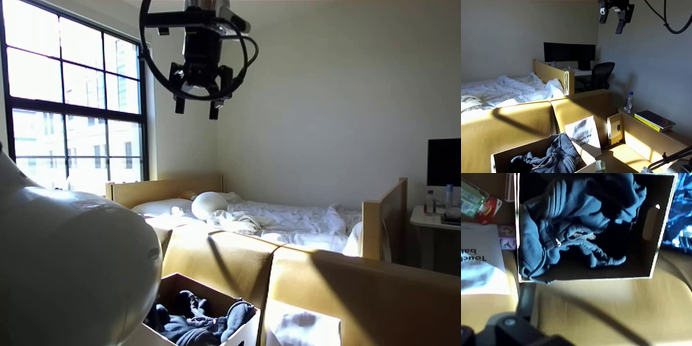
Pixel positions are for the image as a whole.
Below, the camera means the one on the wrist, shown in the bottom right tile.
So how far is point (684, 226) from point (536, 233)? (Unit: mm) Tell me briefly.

Between point (684, 226) and point (536, 233), the distance is 617 mm.

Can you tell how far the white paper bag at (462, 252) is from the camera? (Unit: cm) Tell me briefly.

The range from the camera to the white paper bag at (462, 252) is 84.0 cm.

